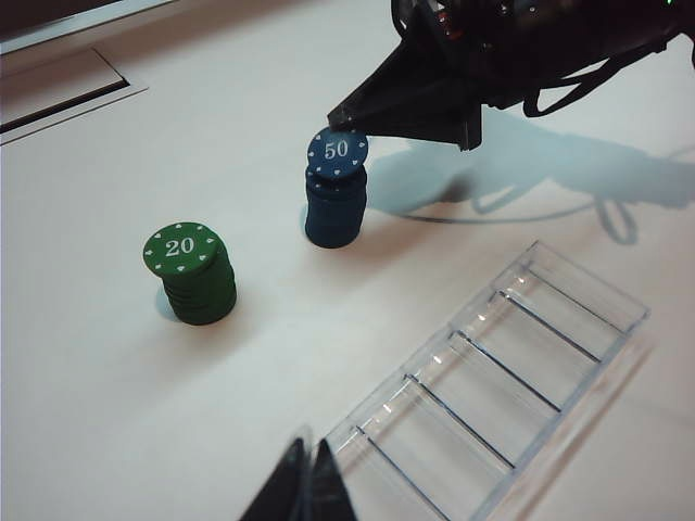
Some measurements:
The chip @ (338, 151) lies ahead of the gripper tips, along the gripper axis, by 22.5 cm.
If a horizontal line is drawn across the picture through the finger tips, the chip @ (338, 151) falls above it.
